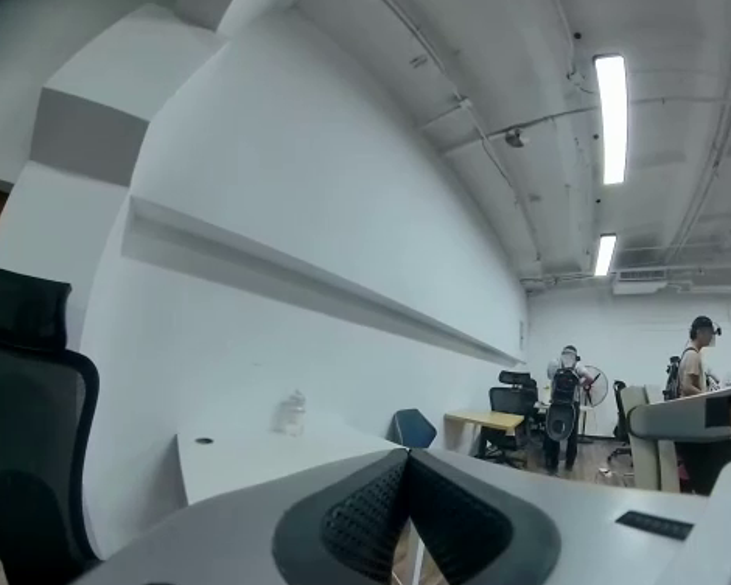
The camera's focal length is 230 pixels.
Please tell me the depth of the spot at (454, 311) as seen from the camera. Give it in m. 1.719 m
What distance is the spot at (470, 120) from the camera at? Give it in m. 1.586 m
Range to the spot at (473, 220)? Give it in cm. 226.0 cm
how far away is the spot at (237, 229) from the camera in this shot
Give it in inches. 29.9 in
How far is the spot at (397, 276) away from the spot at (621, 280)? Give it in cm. 436.7 cm
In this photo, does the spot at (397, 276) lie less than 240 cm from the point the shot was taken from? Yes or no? Yes
